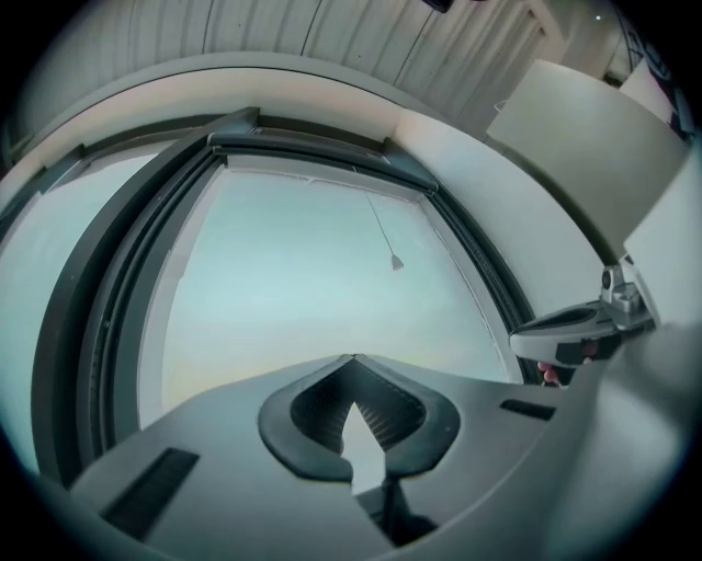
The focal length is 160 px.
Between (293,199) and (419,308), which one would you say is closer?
(419,308)

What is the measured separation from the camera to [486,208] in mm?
471

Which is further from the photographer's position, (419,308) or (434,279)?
(434,279)

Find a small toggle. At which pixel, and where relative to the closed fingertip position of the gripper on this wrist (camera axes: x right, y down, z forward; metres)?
[396, 263], offset (0.102, -0.090, 0.291)

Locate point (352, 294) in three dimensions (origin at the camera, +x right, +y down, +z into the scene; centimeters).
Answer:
(0.1, 3.0, 30.7)

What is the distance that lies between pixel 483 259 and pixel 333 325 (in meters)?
0.488

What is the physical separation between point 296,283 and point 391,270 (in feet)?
0.703

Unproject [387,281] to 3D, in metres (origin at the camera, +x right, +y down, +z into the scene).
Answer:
(0.078, 0.006, 0.357)

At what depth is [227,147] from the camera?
0.324 meters

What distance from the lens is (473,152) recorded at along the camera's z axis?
471 mm

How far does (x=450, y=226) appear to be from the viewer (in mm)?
537

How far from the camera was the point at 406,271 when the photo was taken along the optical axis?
0.398m

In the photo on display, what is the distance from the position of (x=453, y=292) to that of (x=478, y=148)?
0.578m

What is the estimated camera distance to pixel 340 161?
459 mm

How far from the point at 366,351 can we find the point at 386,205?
509 mm

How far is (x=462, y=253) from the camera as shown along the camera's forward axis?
49.5cm

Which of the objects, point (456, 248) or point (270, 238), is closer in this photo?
point (270, 238)

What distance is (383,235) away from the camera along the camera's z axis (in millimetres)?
451
